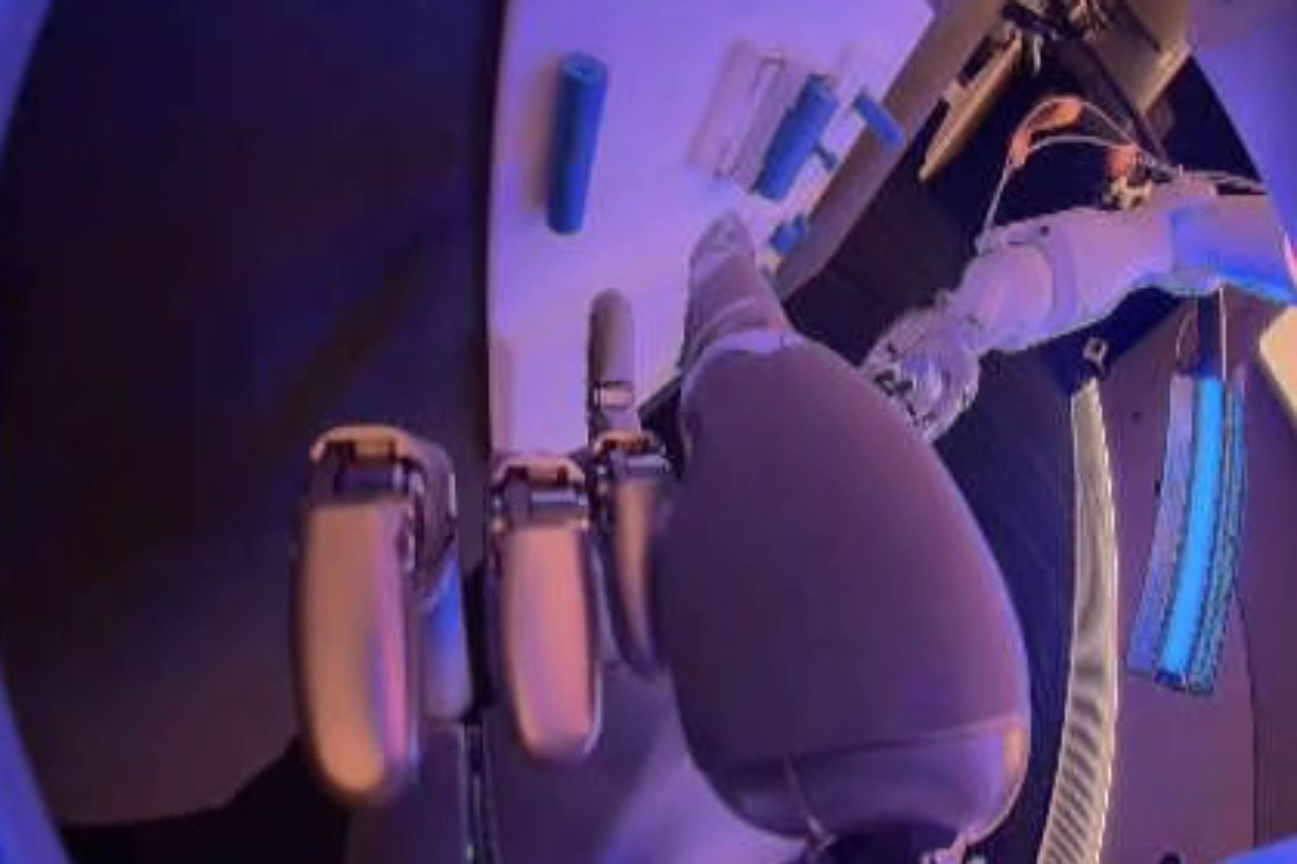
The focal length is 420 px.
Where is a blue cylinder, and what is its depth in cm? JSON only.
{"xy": [580, 78], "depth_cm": 9.8}
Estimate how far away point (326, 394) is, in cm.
11.2
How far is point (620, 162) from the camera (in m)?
0.157
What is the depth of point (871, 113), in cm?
27.1
